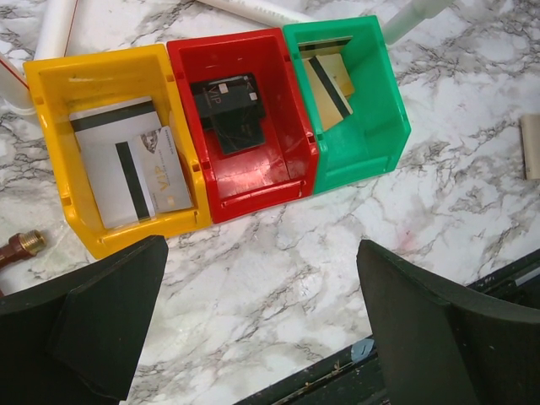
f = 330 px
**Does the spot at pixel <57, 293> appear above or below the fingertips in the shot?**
Below.

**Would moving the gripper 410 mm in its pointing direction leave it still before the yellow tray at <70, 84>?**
No.

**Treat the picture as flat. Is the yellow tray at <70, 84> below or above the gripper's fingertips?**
Above.

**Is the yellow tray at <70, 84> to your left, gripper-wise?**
Yes.

